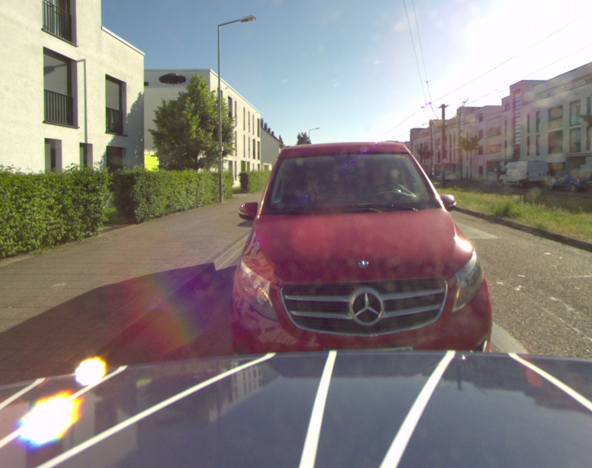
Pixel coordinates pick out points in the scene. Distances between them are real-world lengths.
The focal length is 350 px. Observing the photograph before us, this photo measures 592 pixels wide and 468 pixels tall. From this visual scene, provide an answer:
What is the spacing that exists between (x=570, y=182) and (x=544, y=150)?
17412 mm

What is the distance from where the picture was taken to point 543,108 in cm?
3620

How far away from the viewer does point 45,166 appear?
11.9 metres

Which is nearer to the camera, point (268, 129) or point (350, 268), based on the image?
point (350, 268)

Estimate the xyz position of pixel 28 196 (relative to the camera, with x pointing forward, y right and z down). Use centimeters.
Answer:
(651, -452, -70)

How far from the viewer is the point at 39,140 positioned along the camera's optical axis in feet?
37.0

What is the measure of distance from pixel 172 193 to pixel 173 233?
2.98 m

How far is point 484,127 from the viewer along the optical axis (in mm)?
54061

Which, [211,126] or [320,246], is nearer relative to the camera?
[320,246]

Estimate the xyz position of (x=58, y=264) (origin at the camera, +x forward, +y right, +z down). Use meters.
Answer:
(6.65, -3.99, 0.45)

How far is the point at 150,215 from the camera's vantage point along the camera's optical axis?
35.1 ft

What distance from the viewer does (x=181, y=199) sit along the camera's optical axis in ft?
42.0

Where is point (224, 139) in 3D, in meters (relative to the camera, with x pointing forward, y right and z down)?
(17.94, -3.56, -4.90)

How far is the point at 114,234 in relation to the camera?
9.45 m

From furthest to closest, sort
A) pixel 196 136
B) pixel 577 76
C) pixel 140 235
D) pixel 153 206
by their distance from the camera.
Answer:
pixel 577 76 → pixel 196 136 → pixel 153 206 → pixel 140 235

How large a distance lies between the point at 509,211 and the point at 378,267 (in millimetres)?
8990

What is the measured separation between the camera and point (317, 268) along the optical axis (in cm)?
237

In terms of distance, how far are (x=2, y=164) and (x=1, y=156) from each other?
207 millimetres

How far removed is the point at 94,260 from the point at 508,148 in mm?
51763

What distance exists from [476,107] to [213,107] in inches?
2235

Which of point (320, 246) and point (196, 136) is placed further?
point (196, 136)

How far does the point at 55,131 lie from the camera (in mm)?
11820

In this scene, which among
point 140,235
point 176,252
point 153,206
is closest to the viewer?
point 176,252
